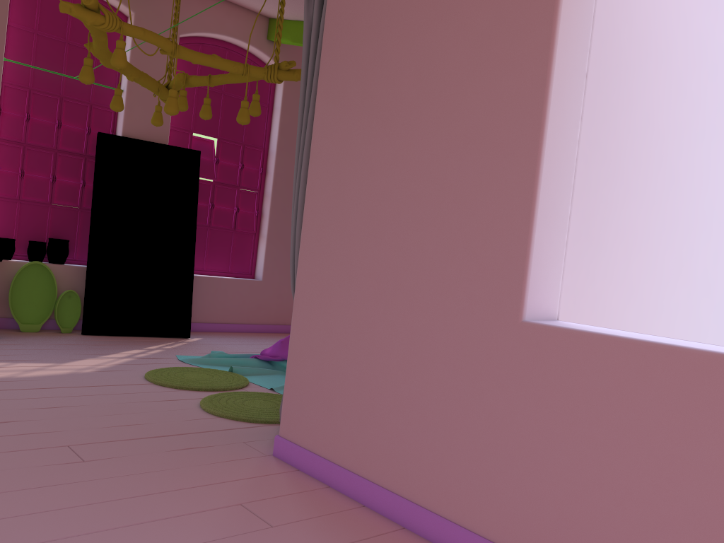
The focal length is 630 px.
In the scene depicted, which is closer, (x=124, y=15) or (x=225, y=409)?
(x=225, y=409)

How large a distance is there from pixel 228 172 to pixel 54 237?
7.54 ft

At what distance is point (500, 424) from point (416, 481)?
0.50 meters

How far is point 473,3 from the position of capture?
8.32 ft

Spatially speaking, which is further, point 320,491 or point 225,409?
point 225,409

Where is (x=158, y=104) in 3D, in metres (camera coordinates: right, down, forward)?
(-1.72, -1.47, 5.30)

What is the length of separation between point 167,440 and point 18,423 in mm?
812

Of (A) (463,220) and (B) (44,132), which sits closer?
(A) (463,220)

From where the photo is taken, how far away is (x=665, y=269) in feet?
10.4

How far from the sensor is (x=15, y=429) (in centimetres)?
329

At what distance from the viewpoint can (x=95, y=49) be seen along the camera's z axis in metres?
4.45

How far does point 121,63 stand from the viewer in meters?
3.94

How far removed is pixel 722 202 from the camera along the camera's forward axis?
11.8 ft

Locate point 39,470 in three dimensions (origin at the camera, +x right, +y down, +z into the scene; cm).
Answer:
(-142, 85, 276)

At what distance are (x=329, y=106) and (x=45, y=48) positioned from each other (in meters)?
4.97

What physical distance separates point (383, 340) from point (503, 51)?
129 centimetres

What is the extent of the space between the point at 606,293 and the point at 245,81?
3.36 metres

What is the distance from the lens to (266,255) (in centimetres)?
847

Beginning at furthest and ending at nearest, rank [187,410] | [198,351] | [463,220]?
[198,351]
[187,410]
[463,220]

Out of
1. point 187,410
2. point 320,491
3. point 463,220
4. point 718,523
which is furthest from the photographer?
point 187,410

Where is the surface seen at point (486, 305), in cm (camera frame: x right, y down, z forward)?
(47, 10, 238)

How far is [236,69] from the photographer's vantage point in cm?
457

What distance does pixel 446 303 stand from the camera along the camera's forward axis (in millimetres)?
2530
